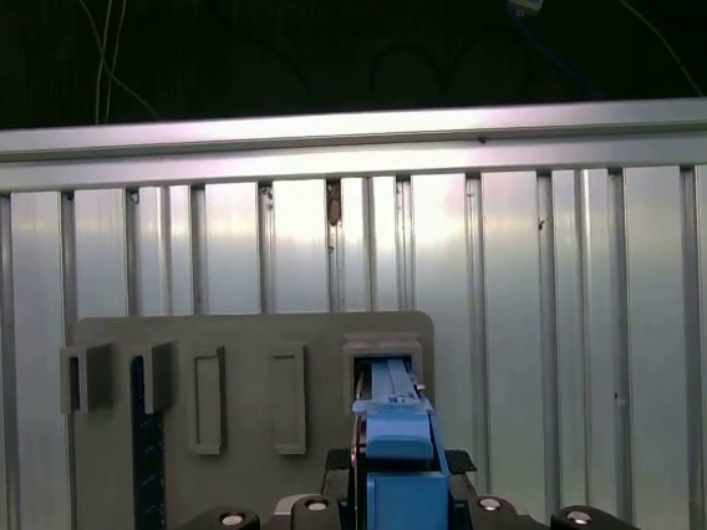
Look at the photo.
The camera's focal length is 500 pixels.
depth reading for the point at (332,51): 1.130 m.
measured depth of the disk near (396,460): 0.132 m.
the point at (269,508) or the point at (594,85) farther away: The point at (594,85).
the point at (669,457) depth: 0.267 m.
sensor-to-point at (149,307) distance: 0.290 m.
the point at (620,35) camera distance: 1.092 m.
